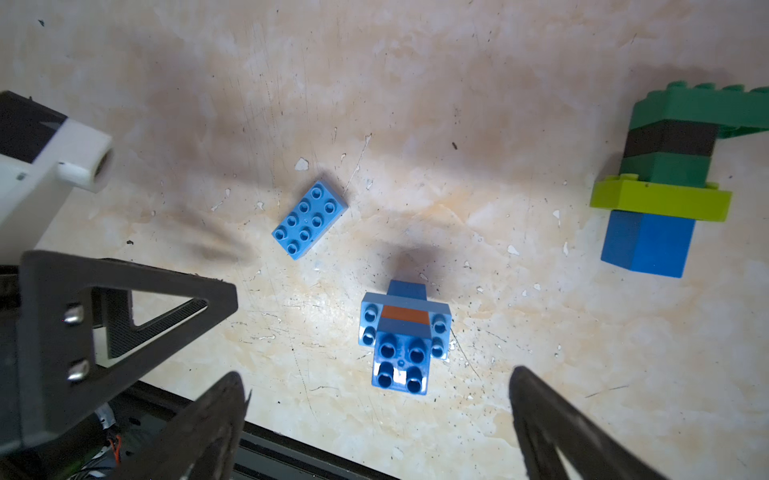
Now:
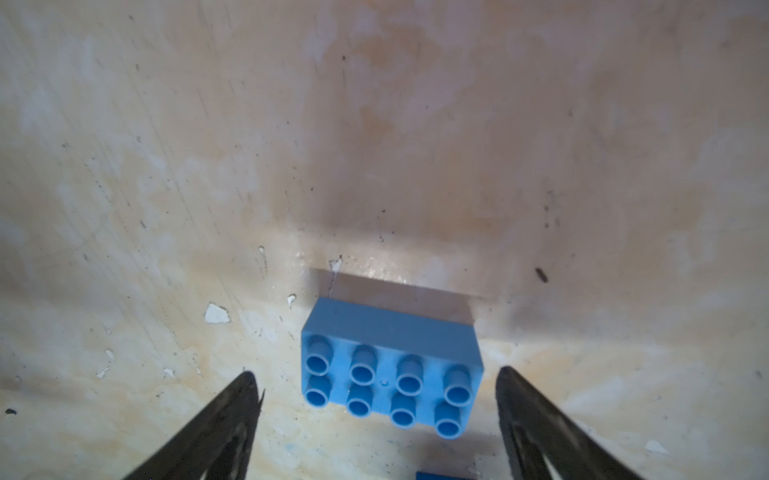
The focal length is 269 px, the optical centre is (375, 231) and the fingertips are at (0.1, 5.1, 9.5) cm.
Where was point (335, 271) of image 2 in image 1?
[367, 141]
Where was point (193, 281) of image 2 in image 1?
[296, 145]
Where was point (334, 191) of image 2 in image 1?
[373, 103]
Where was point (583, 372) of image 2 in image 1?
[475, 200]
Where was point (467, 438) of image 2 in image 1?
[421, 249]
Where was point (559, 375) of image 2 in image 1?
[464, 201]
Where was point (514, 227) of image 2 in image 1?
[443, 123]
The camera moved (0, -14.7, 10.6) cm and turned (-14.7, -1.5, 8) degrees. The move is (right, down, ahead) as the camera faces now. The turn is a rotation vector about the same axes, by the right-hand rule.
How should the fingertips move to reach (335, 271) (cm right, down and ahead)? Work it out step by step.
Same point in image 1: (367, 141)
Lens distortion: small, but non-square pixels can throw off triangulation
Depth by eye ≈ 10.8 cm
Right of the camera = (x - centre x) · depth / focal length = (335 - 375) · 10.8 / 269 = -1.6 cm
Down from the camera = (y - centre y) · depth / focal length = (271 - 231) · 10.8 / 269 = 1.6 cm
Offset = (right, down, depth) - fingertips = (-1.6, 1.6, 10.8) - (0.1, 5.1, 9.5) = (-1.7, -3.5, 1.3) cm
Between the fingers? no
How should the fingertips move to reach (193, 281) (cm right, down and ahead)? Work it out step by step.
Same point in image 1: (296, 145)
Lens distortion: small
Corrected for the turn = (296, 145) rotated by (14.7, 1.5, -8) degrees = (277, 75)
Parallax in y = 75 - 281 = -206 px
Pixels from centre = 75 - 231 = -156 px
Depth = (focal length · move down - pixels from centre · move ahead) / parallax = (269 · (-14.7) - (-156) · 10.6) / (-206) = (-3954.3 - (-1653.6)) / (-206) = -2300.7 / (-206) = 11.2 cm
Right of the camera ≈ -7.6 cm
Down from the camera ≈ 1.9 cm
Offset = (right, down, depth) - fingertips = (-7.6, 1.9, 11.2) - (0.1, 5.1, 9.5) = (-7.7, -3.2, 1.7) cm
Between the fingers? no
